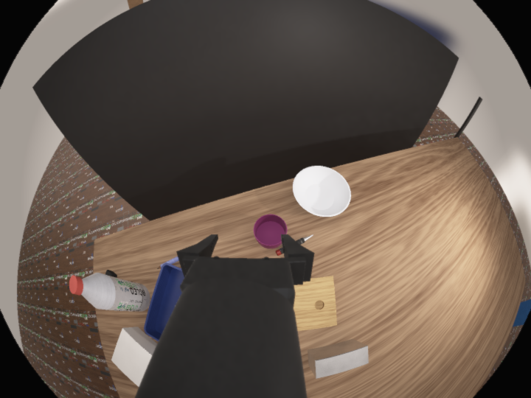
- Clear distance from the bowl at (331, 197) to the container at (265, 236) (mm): 48
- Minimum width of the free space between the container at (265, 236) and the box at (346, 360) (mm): 218
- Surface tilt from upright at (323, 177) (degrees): 47
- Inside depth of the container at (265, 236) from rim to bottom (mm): 29
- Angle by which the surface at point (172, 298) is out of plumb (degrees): 90
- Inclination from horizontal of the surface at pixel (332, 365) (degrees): 0
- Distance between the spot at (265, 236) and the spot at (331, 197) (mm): 180
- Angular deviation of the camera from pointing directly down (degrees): 31
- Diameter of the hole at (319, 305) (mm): 18
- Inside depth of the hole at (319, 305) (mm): 7
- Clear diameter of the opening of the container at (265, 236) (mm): 63
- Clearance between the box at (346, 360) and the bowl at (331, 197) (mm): 259
